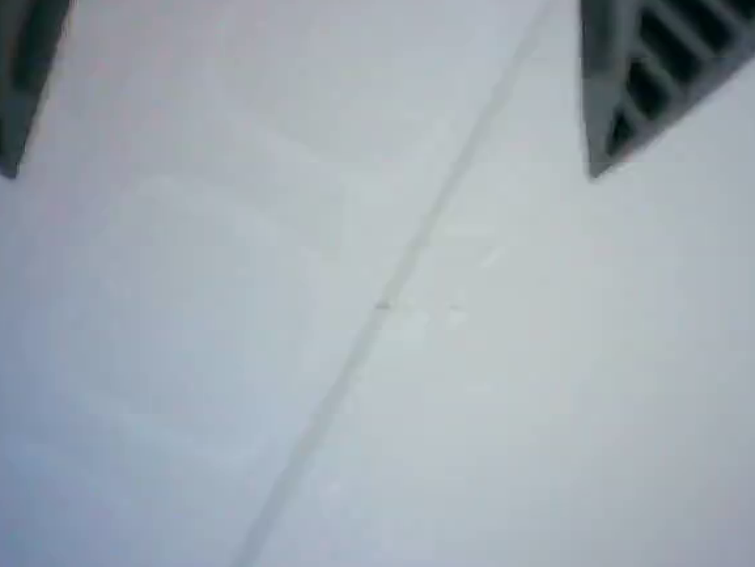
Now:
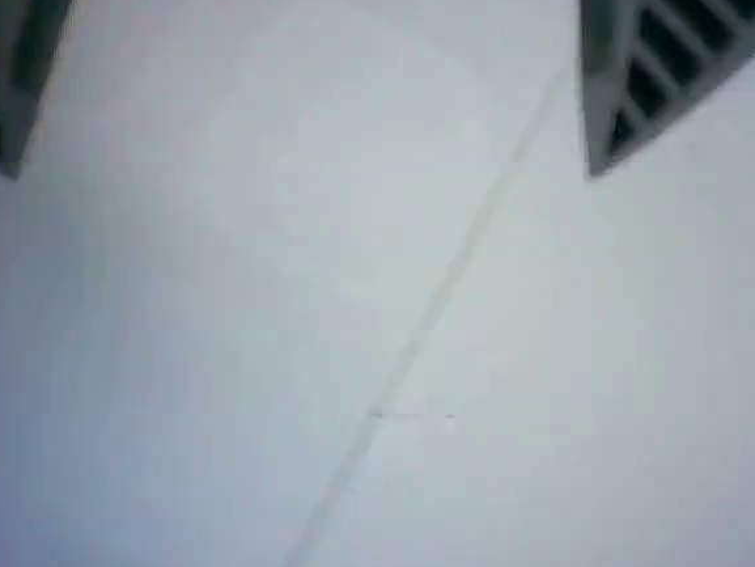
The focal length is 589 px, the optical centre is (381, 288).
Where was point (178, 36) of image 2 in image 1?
[188, 100]
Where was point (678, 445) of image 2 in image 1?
[673, 499]
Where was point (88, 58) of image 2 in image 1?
[101, 119]
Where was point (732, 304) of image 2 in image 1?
[721, 357]
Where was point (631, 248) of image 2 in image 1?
[621, 302]
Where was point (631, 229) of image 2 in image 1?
[621, 284]
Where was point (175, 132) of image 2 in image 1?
[183, 190]
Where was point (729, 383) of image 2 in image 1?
[722, 435]
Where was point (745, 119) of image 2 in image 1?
[727, 180]
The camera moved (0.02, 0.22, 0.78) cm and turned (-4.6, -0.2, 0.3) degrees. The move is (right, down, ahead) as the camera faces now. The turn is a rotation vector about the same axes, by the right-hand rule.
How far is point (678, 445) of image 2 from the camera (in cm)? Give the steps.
In image 1: (673, 499)
Lens distortion: small
Corrected for the turn = (673, 499) rotated by (4.6, 0.2, -0.3) degrees = (669, 446)
Disparity in x = 669 − 678 = -9 px, too small to triangulate
Estimated depth ≈ 26.9 cm
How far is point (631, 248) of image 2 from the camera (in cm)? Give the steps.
In image 1: (621, 302)
Lens distortion: small
Corrected for the turn = (621, 302) rotated by (4.6, 0.2, -0.3) degrees = (624, 253)
Disparity in x = 624 − 631 = -7 px, too small to triangulate
Estimated depth ≈ 27.5 cm
